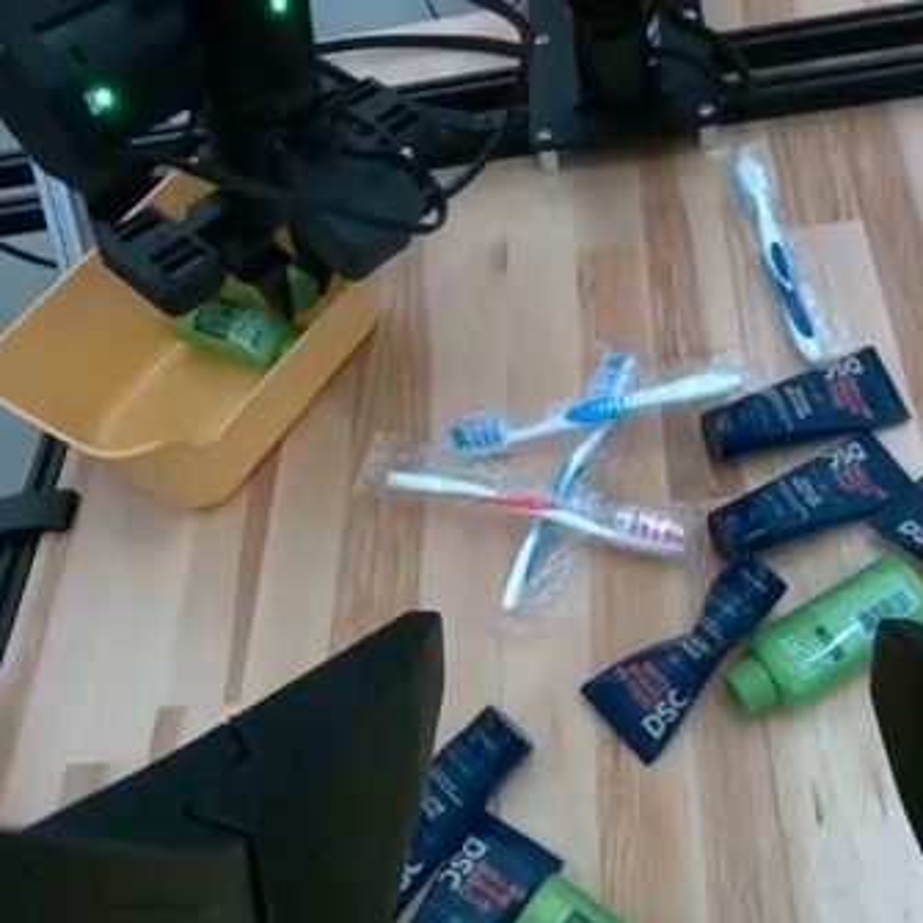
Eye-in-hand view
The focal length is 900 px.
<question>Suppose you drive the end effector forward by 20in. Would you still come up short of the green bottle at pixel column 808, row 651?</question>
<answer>No.</answer>
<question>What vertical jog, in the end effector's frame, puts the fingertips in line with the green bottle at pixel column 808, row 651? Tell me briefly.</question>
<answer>Move 5.5in down.</answer>
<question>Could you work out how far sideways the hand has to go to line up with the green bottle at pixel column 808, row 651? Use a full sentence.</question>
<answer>Compared with the fingertips, the green bottle at pixel column 808, row 651 sits off to the side by 3.5in right.</answer>
